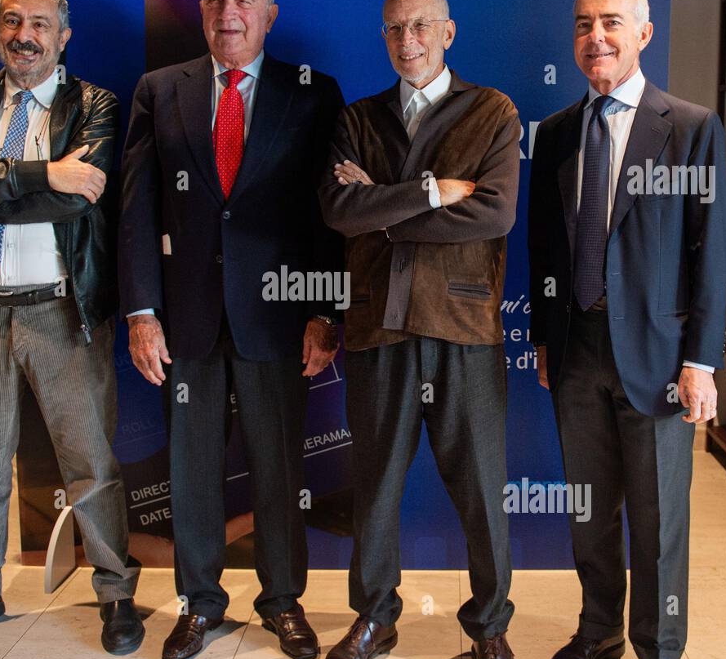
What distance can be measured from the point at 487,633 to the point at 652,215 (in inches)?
47.4

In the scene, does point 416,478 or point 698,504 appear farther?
point 698,504

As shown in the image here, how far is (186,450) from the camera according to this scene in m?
3.05

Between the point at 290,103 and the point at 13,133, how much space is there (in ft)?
2.70

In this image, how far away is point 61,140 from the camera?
303cm

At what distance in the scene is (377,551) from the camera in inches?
116

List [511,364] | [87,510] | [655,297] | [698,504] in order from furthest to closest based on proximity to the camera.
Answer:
[698,504] → [511,364] → [87,510] → [655,297]

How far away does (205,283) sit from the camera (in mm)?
2932

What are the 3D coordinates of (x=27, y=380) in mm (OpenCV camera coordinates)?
(-1031, 158, 3218)

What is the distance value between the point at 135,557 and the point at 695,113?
2390 mm

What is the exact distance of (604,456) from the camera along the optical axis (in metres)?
2.87

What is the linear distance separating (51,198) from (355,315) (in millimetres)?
906

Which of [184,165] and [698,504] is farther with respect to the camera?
[698,504]

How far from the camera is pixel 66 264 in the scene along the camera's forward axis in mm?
3034

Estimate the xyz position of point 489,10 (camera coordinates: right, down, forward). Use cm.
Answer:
(41, -105, 352)

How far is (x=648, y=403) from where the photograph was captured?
8.83ft

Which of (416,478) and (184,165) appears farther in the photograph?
(416,478)

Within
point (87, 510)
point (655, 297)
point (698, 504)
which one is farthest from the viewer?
point (698, 504)

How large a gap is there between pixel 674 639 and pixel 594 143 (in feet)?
4.25

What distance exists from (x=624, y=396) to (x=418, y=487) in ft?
4.02

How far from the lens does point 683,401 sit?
8.77ft

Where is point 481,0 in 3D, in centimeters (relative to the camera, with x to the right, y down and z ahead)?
(39, -108, 351)

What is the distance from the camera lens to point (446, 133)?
2817 mm
